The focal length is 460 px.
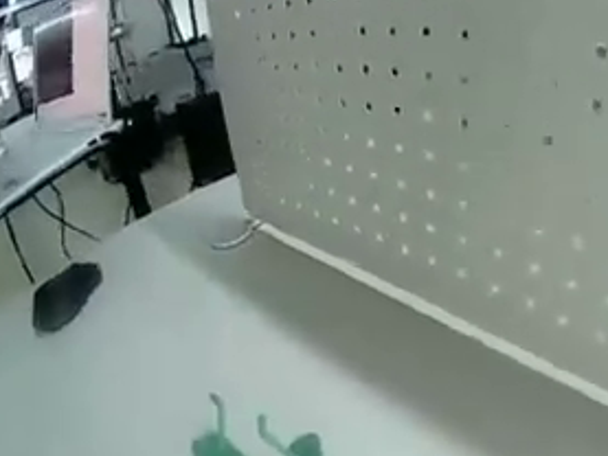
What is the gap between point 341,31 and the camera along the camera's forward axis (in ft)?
0.976

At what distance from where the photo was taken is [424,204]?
30.1 cm

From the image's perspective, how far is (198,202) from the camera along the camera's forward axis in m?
0.625

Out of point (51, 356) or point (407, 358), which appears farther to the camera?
point (51, 356)

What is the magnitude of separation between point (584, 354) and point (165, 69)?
500.9cm

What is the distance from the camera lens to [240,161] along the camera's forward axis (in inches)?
19.39

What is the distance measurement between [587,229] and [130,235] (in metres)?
0.528

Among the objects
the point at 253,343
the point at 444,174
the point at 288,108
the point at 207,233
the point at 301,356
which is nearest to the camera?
the point at 444,174

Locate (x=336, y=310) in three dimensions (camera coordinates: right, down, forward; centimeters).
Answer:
(2.6, 6.5, 36.6)

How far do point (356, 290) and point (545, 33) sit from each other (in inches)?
10.05

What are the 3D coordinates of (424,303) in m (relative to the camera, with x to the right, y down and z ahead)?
(0.091, 0.057, 0.341)

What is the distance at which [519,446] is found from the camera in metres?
0.222

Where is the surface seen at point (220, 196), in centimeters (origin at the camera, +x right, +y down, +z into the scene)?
(-11.4, -4.5, 62.9)

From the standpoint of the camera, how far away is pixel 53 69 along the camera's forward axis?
2.460 ft

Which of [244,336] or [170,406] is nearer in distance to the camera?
[170,406]

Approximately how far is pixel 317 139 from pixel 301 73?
5.5 cm

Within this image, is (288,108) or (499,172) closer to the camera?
(499,172)

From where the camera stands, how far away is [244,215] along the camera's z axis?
555 mm

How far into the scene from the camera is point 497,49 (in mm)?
212

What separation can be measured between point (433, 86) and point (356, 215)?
137mm

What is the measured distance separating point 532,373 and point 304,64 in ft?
0.912

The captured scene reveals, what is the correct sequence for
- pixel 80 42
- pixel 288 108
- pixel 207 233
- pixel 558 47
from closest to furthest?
pixel 558 47 < pixel 288 108 < pixel 207 233 < pixel 80 42

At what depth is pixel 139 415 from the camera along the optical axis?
1.000ft
